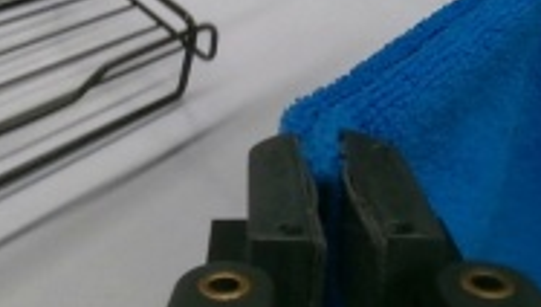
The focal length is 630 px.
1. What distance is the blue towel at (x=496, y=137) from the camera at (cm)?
16 centimetres
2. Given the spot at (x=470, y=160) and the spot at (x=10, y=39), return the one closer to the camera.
the spot at (x=470, y=160)
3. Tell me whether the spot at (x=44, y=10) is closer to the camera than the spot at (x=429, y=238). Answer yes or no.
no
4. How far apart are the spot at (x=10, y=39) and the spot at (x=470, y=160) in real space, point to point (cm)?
25 centimetres
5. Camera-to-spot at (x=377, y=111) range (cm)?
12 centimetres
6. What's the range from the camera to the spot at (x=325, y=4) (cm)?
40 centimetres
